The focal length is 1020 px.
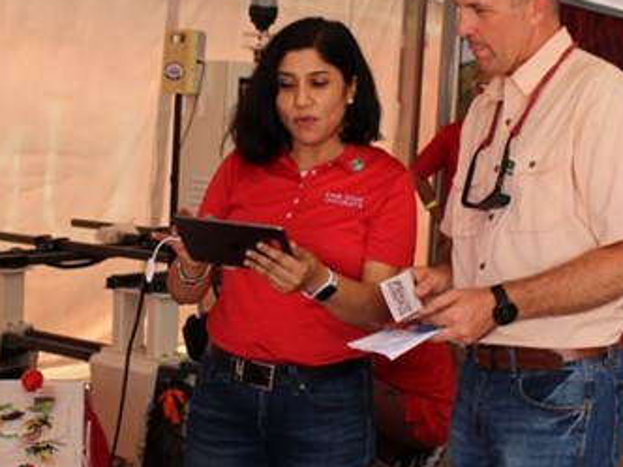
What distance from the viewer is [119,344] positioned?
135 inches

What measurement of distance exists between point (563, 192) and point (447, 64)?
4.21m

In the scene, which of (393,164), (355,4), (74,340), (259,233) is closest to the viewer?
(259,233)

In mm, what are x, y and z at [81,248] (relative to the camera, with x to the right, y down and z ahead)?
(-754, 49, 3351)

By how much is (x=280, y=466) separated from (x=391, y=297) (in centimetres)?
46

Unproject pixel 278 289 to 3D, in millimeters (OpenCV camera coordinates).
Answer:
(-53, 90, 1636)

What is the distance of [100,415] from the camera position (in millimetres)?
3366

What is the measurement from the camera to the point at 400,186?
5.99ft

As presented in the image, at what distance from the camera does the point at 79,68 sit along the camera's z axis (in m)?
4.64

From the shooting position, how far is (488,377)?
5.41 feet

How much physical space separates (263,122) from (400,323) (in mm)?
517

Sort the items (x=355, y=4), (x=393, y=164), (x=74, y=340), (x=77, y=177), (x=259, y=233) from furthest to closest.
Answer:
(x=355, y=4), (x=77, y=177), (x=74, y=340), (x=393, y=164), (x=259, y=233)

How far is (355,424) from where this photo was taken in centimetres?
181

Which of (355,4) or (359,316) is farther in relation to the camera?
(355,4)

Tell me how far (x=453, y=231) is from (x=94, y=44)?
3265 mm

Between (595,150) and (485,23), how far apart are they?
0.88ft

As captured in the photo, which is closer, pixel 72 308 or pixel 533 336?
pixel 533 336

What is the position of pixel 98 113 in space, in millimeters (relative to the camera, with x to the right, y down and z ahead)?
(-993, -561, 4756)

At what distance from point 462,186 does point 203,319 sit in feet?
3.03

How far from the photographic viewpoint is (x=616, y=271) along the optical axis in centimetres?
148

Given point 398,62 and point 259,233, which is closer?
point 259,233

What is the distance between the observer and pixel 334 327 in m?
1.78

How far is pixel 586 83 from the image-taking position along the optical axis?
61.3 inches
